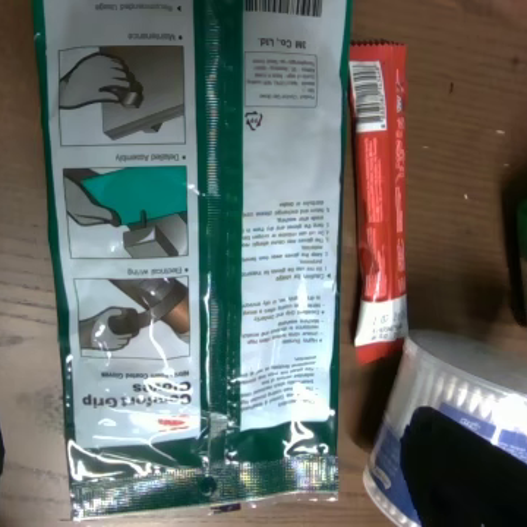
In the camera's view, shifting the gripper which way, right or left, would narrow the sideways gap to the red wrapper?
right
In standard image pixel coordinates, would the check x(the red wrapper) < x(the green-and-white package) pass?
no
